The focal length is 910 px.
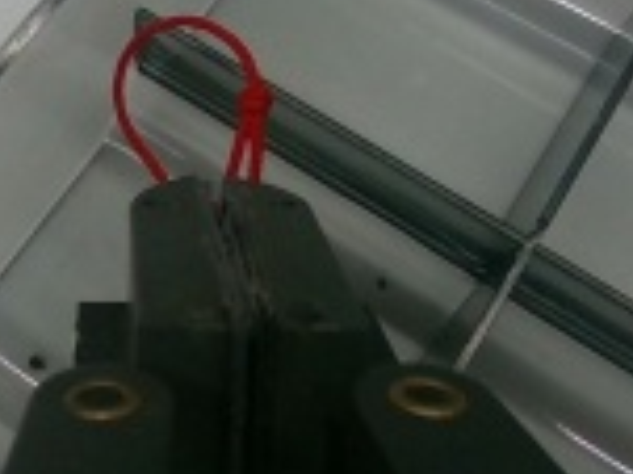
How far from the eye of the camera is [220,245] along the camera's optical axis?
0.295 ft

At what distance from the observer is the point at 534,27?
0.160m

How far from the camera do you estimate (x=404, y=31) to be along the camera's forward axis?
0.157 m

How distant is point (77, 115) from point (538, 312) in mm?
72

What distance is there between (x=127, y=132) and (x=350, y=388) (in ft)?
0.252

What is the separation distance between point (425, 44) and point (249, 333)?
0.090 metres

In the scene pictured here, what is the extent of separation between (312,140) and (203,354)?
0.064m

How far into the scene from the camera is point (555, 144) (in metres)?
0.151

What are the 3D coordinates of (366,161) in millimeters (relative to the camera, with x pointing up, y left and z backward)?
(11, -7, -136)

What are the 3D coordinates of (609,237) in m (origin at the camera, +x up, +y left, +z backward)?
(0.000, -0.043, -0.149)

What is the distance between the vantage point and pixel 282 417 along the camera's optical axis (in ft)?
0.252

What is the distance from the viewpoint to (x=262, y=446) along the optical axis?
3.11 inches

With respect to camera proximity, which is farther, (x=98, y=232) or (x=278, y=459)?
(x=98, y=232)

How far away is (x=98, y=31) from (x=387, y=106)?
0.054 meters

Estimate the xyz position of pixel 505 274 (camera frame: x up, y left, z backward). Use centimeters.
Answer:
(-0.5, -2.4, -13.1)

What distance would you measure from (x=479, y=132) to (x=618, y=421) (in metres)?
0.047

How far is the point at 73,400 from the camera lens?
0.229 ft

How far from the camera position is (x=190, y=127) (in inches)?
5.57

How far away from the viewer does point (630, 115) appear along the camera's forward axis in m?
0.157
